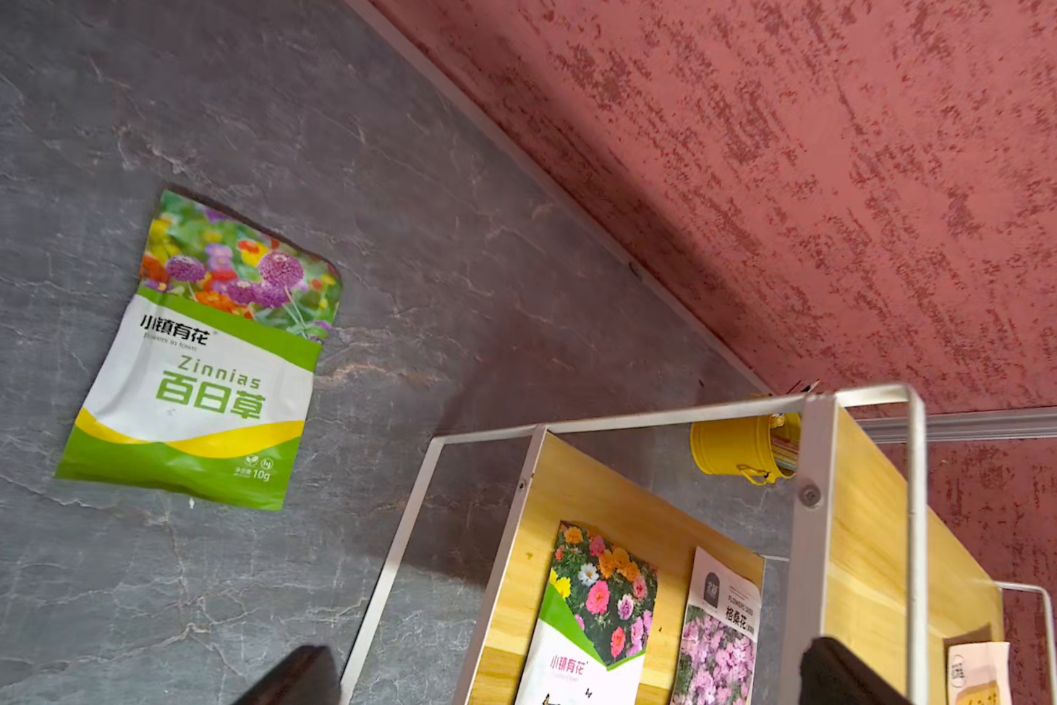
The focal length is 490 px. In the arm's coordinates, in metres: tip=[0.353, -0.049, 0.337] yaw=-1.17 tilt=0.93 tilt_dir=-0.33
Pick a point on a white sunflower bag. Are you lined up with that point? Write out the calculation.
White sunflower bag: at (576, 679)
Where the gripper would land, going straight down: (252, 535)
Error right in the image ≈ 0.148 m
Error up in the image ≈ -0.078 m
Image right, in the arm's axes = (cos(yaw), sin(yaw)) = (cos(-1.17), sin(-1.17)) = (0.390, -0.921)
Image up, in the arm's axes = (-sin(yaw), cos(yaw)) = (0.921, 0.390)
Move = error right × image right + error up × image up = 0.148 × (0.390, -0.921) + (-0.078) × (0.921, 0.390) = (-0.014, -0.167) m
Target = tip + move = (0.353, -0.049) + (-0.014, -0.167) = (0.339, -0.216) m
Distance to move = √((-0.014)² + (-0.167)²) = 0.168 m
Lined up (within 0.02 m)? 0.168 ≥ 0.02, so no
